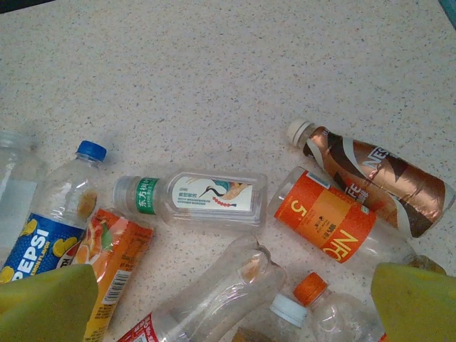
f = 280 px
If I'm facing the camera, should I look to my right or left of the orange juice bottle at pixel x=112, y=246 to find the orange-label bottle at pixel x=335, y=222? Return JSON. Answer: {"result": "left"}
Packing a shelf left to right in the order shown in the photo, does the orange-label bottle at pixel x=335, y=222 go in before or after the orange juice bottle at pixel x=112, y=246? Return JSON. Answer: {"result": "after"}
